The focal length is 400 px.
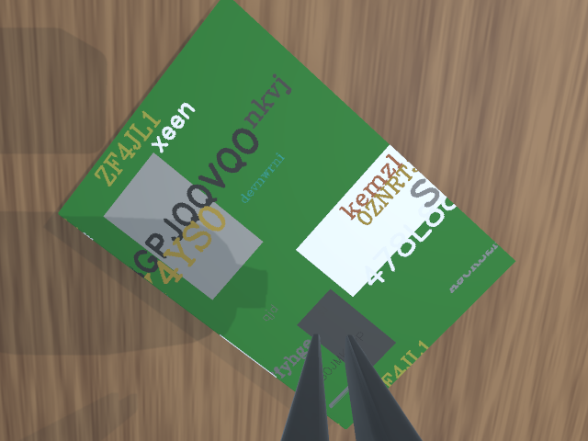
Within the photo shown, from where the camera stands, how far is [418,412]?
9.47 inches

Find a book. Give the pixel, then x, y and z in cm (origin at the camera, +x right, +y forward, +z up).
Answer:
(281, 214), at (-0.6, 20.1, 0.3)

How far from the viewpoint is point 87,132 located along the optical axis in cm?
20.1

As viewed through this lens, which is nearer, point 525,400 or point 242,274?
point 242,274

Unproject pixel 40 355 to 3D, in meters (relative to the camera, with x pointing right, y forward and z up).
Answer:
(-0.144, 0.226, -0.077)

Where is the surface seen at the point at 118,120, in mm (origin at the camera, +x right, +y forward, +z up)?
(-88, 200, 50)

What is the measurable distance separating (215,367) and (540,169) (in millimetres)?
210

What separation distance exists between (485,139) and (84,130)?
20.6cm

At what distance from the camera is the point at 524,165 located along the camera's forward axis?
0.210 m

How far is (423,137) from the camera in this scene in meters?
0.206

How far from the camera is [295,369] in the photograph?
0.219m

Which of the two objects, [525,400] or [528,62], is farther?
[525,400]

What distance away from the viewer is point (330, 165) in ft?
0.644

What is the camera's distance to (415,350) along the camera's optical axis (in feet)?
0.718

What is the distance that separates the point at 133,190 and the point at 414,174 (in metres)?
0.140

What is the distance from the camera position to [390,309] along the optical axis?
0.213m

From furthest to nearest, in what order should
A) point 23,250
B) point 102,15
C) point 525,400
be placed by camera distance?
1. point 525,400
2. point 23,250
3. point 102,15

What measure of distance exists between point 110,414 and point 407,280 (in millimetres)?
190
